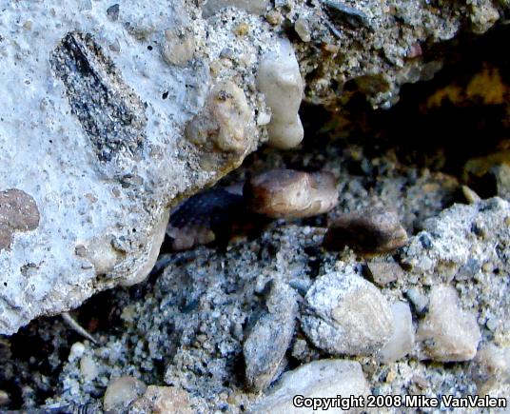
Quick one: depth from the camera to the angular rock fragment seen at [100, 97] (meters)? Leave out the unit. 0.324
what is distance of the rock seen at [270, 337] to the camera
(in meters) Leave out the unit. 0.352
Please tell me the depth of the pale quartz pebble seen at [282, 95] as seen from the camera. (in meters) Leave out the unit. 0.343
